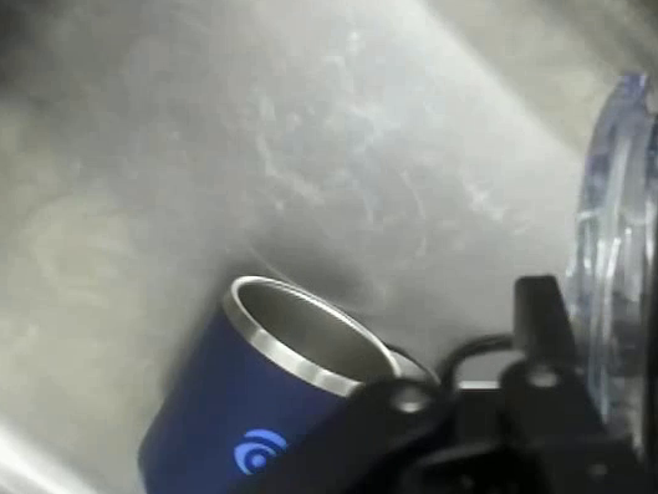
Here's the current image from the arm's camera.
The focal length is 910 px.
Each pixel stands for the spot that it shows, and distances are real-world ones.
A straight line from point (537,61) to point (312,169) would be 12 cm long.
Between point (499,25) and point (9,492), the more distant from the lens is point (9,492).
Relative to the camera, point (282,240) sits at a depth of 46 cm.
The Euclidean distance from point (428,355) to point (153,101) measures 19 cm.
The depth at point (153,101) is 44 cm.
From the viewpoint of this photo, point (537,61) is 42 cm away.
